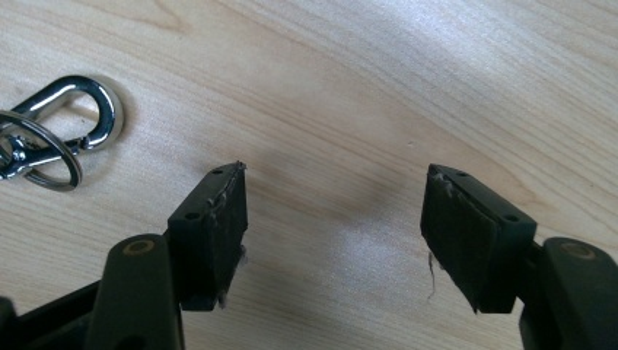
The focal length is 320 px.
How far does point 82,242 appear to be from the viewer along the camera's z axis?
11.5 centimetres

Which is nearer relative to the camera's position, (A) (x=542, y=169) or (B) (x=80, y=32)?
(B) (x=80, y=32)

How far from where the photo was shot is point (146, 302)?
52 mm

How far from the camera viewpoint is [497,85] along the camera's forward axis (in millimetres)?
111

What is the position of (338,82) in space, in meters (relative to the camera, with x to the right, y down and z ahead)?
(0.010, -0.031, 0.107)

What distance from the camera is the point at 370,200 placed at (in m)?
0.12

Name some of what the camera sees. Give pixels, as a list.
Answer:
- keyring [50,134]

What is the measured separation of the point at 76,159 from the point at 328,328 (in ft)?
0.37

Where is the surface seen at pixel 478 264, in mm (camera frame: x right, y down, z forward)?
(39, 20, 72)

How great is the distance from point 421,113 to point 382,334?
0.306ft

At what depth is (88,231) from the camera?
11.4 centimetres

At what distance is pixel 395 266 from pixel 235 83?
92mm

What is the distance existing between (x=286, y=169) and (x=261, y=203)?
15 mm

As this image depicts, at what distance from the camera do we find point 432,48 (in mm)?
106

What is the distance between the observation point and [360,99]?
10.9 cm

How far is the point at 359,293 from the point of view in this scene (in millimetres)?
129
